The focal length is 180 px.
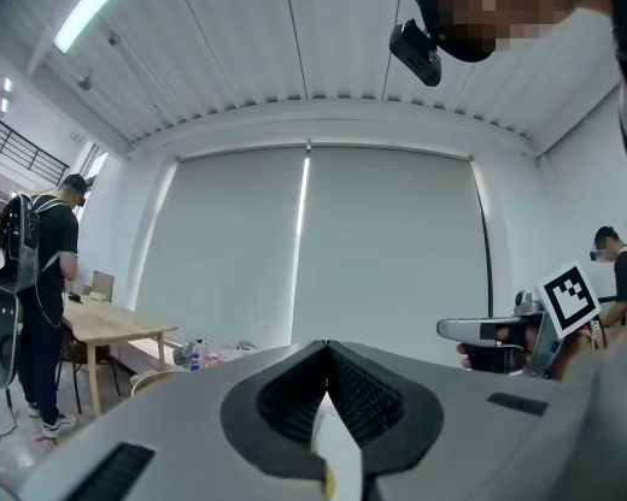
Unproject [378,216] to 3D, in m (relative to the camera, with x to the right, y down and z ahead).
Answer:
(0.526, -0.282, 1.418)

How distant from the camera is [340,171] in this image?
5.079 ft

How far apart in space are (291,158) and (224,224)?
0.896 metres

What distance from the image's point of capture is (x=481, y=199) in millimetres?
1328

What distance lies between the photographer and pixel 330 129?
151.0 cm

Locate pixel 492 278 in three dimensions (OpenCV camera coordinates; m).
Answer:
(1.550, 0.257, 1.171)

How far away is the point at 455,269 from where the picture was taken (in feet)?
4.091

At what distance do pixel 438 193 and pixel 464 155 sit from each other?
0.620m

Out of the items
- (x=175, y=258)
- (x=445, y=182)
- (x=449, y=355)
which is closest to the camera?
(x=449, y=355)

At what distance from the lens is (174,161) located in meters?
1.865

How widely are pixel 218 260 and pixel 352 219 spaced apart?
121.1 cm

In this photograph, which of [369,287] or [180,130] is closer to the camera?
[369,287]

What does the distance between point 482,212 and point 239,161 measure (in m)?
2.491

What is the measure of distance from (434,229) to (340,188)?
2.874 feet

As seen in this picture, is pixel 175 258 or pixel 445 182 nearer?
pixel 445 182

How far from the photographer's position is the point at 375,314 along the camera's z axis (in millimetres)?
1265

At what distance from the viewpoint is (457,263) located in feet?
4.112

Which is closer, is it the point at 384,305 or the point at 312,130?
the point at 384,305

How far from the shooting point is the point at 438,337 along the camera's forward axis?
45.80 inches

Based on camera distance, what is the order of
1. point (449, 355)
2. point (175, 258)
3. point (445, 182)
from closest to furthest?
point (449, 355) < point (445, 182) < point (175, 258)

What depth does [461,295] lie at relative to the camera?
1.198m

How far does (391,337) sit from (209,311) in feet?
4.942

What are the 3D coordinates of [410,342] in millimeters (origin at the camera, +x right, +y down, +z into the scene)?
(723, 702, 1185)
